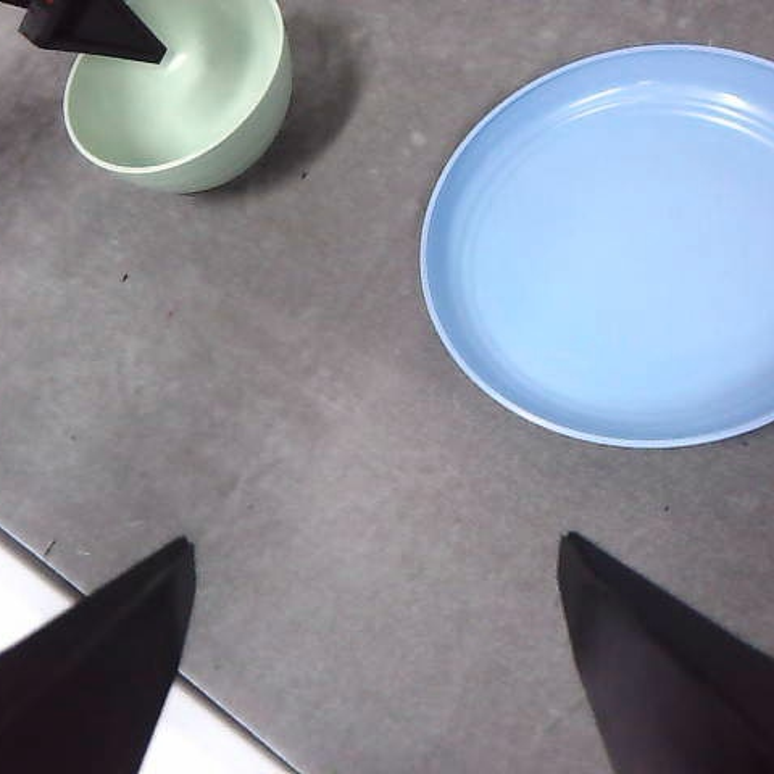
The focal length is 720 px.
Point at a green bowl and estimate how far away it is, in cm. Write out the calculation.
Location: (178, 124)
Edges: (65, 95), (289, 95)
Size in pixels = 289 - 65 = 224 px
Actual size ~ 12.5 cm
Depth = focal length * actual size / size in pixels = 720 * 12.5 / 224 = 40.2 cm
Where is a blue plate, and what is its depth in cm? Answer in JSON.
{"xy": [650, 241], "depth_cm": 34.6}
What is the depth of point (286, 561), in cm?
34.5
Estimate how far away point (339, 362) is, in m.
0.373
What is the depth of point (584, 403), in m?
0.326
